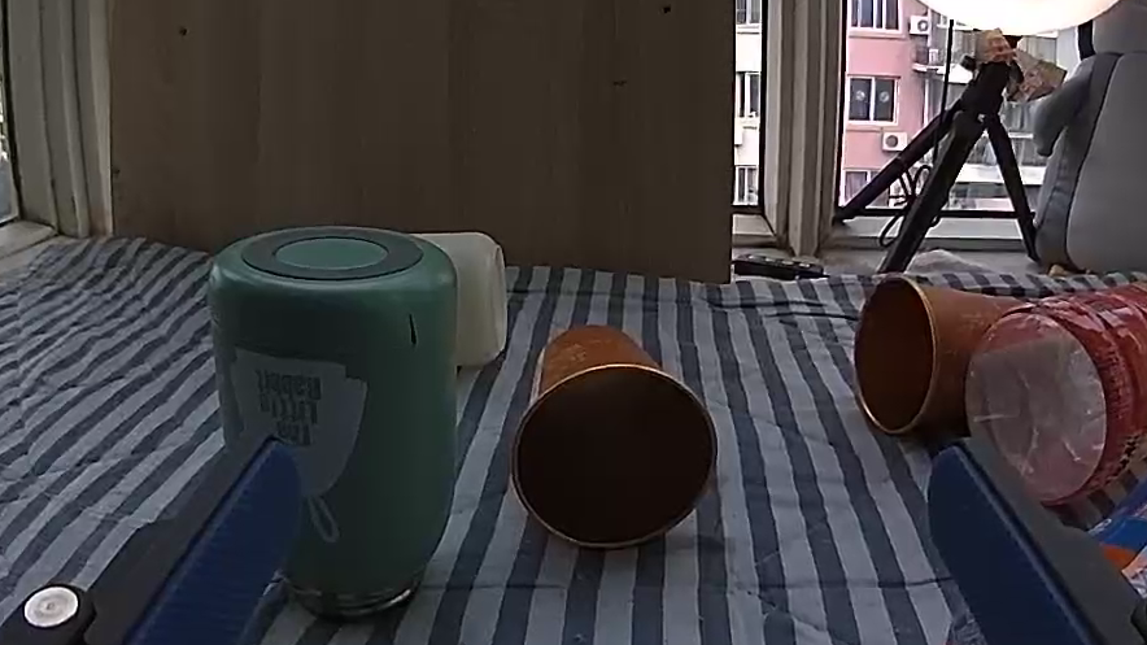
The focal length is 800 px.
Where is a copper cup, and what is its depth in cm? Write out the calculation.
Pixel: (616, 440)
Edge pixels: (527, 412), (710, 476)
Apparent size = √((710 - 527)² + (476 - 412)²) = 194 px
Physical size ≈ 7.1 cm
Distance from the camera = focal length · physical size / apparent size = 800 · 7.1 / 194 = 29.3 cm
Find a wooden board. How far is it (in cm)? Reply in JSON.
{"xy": [428, 1], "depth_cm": 59.6}
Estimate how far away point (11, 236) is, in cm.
64.4
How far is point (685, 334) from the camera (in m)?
0.478
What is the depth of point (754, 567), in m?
0.265
